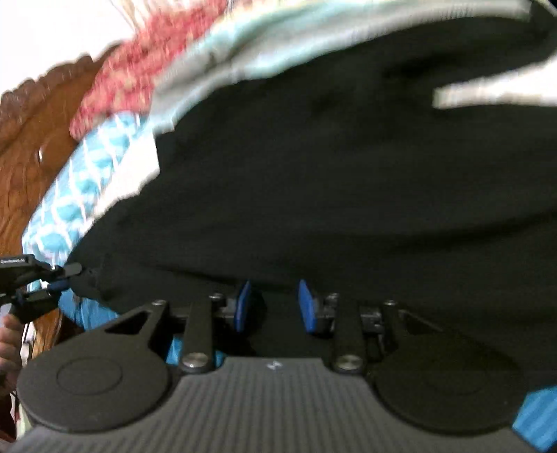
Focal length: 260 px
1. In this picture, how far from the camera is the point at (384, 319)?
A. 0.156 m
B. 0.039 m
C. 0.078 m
C.
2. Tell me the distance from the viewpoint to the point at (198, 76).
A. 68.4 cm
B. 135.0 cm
A.
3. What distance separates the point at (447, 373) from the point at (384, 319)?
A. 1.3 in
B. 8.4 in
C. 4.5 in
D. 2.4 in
A.
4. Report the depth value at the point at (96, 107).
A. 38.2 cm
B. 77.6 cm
B.
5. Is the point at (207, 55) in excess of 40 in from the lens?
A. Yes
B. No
B.
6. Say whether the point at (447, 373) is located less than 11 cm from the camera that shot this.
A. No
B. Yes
B.
